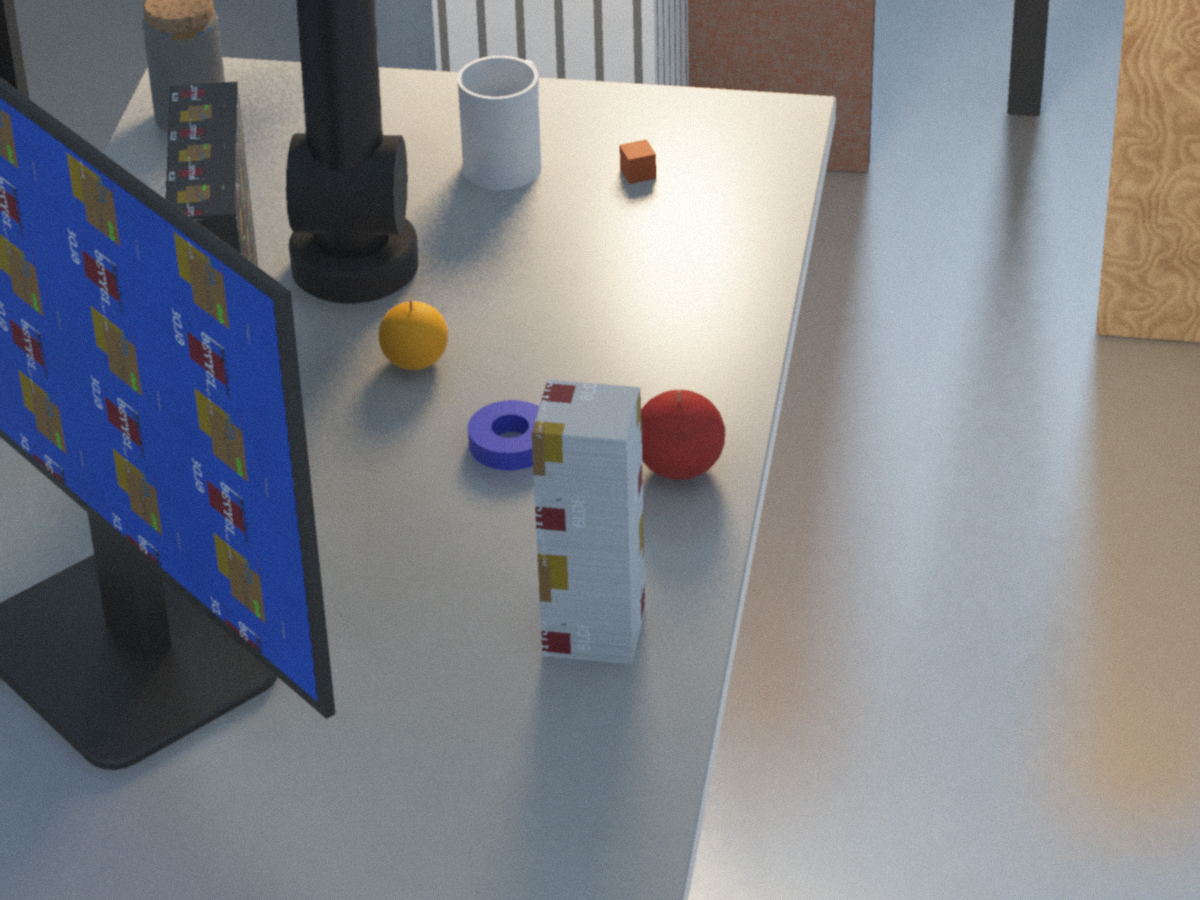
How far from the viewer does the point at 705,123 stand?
3035 mm

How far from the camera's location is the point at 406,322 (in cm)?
270.3

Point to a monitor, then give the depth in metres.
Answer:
[152,454], 2.224 metres

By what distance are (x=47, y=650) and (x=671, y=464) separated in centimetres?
52.5

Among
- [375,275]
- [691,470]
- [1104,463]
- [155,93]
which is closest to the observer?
[691,470]

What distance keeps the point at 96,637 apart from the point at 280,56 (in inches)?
102.53

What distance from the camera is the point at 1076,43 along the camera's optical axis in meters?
4.917

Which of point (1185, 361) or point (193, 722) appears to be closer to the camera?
point (193, 722)

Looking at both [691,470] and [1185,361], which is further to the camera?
[1185,361]

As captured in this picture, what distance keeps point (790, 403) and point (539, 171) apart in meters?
1.301

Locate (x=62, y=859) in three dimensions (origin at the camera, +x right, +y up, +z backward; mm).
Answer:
(-391, -298, -2286)

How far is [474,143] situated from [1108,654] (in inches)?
49.88

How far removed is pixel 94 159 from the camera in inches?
82.23

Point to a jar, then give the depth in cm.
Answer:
[180, 48], 297.0 cm

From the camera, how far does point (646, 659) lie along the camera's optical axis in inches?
96.00

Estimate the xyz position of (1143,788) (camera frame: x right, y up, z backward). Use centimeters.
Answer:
(62.9, -39.2, -363.4)

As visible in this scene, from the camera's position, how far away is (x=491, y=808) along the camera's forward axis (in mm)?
2316

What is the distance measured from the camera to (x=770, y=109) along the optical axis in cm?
305.1

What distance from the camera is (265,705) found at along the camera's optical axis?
2409 millimetres
